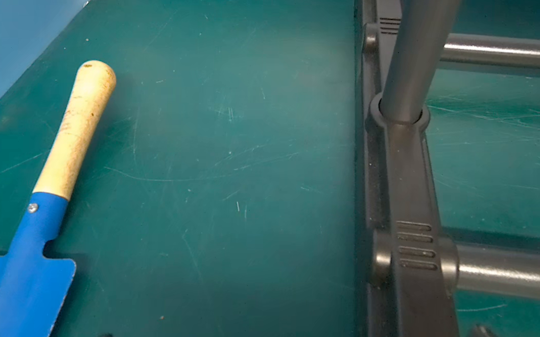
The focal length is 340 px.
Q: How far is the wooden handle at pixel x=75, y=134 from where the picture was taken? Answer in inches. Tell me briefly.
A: The wooden handle at pixel x=75, y=134 lies at roughly 8 inches from the camera.
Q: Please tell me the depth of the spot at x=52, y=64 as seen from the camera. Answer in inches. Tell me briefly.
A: The spot at x=52, y=64 has a depth from the camera of 11 inches.
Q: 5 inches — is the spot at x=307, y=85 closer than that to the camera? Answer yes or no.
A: No.
